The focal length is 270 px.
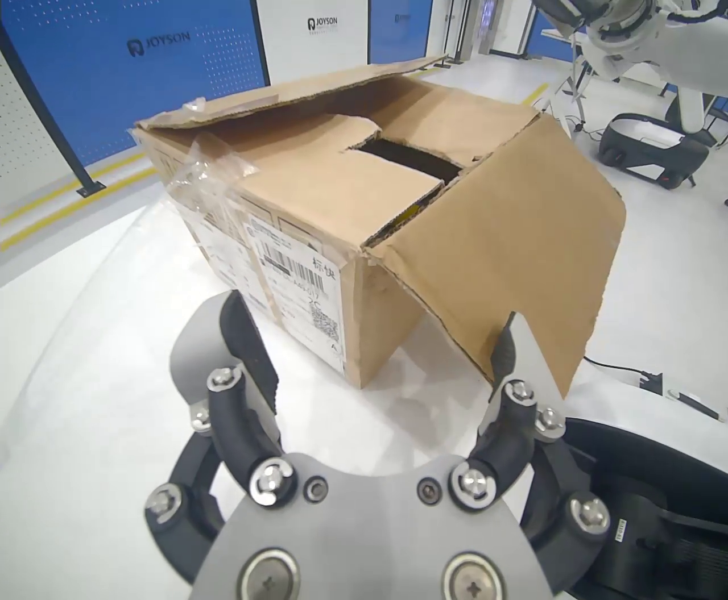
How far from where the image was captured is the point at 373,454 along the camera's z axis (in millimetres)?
215

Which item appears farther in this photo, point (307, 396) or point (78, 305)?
point (78, 305)

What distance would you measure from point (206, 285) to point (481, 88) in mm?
4162

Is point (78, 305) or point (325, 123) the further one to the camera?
point (78, 305)

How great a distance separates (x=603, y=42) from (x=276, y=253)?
44.4 centimetres

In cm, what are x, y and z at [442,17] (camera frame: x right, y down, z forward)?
(99.7, -392.6, 348.5)

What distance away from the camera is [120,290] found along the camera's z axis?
1.004 ft

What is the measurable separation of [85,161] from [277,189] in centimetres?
223.7

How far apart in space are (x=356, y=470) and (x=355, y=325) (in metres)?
0.125

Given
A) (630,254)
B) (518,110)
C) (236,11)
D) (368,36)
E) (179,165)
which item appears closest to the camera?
(179,165)

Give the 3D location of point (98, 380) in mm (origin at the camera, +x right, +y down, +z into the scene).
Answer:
(-256, 75, 240)

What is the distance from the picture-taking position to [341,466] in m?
0.210

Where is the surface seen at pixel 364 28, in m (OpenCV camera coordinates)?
(-0.064, -2.755, 2.592)

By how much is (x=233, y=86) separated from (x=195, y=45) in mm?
338

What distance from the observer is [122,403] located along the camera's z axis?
0.753 ft

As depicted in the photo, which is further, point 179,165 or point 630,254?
point 630,254

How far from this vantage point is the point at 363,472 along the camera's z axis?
0.681 feet

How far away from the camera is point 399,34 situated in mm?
2995

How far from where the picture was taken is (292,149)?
0.177m

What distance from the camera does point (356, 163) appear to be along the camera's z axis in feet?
0.548

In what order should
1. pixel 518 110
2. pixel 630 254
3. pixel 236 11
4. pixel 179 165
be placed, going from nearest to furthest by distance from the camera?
pixel 179 165 → pixel 518 110 → pixel 630 254 → pixel 236 11

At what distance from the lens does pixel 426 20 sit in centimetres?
322.7

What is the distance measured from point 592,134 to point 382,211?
3498mm
